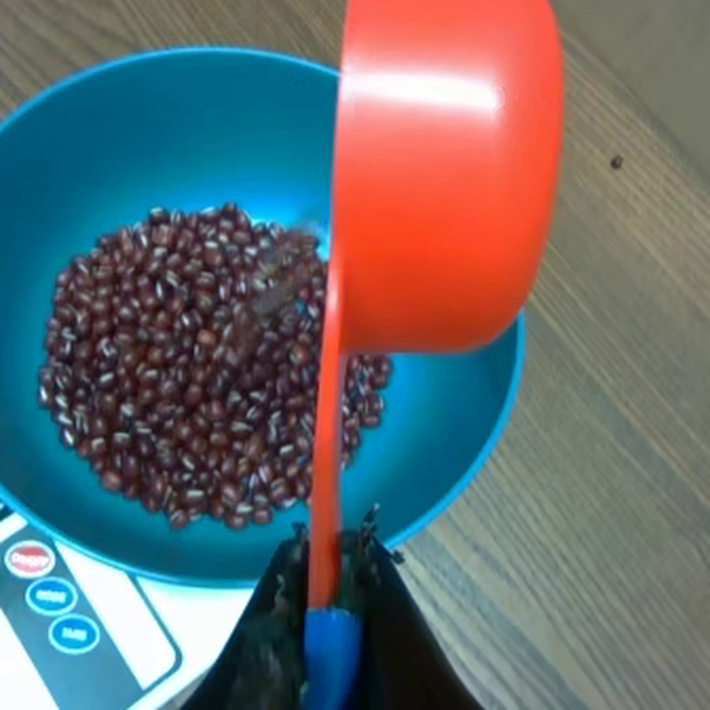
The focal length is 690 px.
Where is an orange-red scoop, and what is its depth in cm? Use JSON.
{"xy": [451, 55], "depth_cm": 8.5}
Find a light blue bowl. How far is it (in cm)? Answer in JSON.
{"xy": [189, 129], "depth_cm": 24.4}
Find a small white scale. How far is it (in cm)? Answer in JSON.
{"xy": [51, 632], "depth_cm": 22.0}
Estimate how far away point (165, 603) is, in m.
0.226
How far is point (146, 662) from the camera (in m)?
0.220
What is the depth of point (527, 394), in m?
0.315
